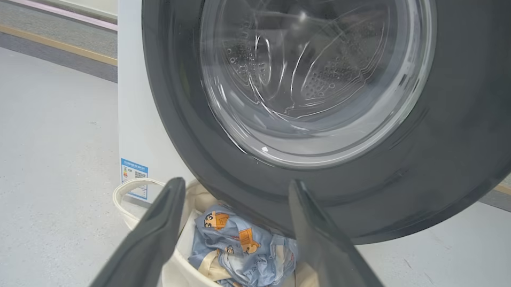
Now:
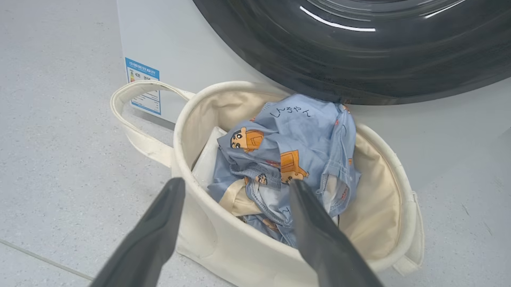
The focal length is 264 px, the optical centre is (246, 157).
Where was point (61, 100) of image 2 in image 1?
[60, 190]
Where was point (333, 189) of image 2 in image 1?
[282, 254]
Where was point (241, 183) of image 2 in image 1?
[214, 253]
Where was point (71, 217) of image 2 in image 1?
out of view
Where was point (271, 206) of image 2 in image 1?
[238, 271]
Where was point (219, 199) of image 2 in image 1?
[197, 267]
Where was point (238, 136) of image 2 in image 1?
[210, 217]
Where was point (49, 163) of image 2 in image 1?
[50, 246]
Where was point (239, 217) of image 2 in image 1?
[214, 281]
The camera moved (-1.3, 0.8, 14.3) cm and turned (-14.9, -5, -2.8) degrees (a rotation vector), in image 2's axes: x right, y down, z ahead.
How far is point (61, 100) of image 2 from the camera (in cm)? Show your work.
Match in image 1: (60, 190)
Lens distortion: small
Corrected for the turn = (60, 190) rotated by (14.9, 5, 2.8) degrees = (92, 113)
Parallax in x = 92 − 61 = 31 px
Pixels from centre = 92 − 246 = -154 px
Depth = (focal length × move right − pixels from centre × move ahead) ÷ parallax = (264 × (-1.3) − (-154) × 14.3) ÷ 31 = (-343.2 − (-2202.2)) ÷ 31 = 1859 ÷ 31 = 60.0 cm
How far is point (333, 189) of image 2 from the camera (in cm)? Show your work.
Match in image 1: (282, 254)
Lens distortion: small
Corrected for the turn = (282, 254) rotated by (14.9, 5, 2.8) degrees = (300, 184)
Parallax in x = 300 − 333 = -33 px
Pixels from centre = 300 − 246 = 54 px
Depth = (focal length × move right − pixels from centre × move ahead) ÷ parallax = (264 × (-1.3) − 54 × 14.3) ÷ (-33) = (-343.2 − 772.2) ÷ (-33) = -1115.4 ÷ (-33) = 33.8 cm
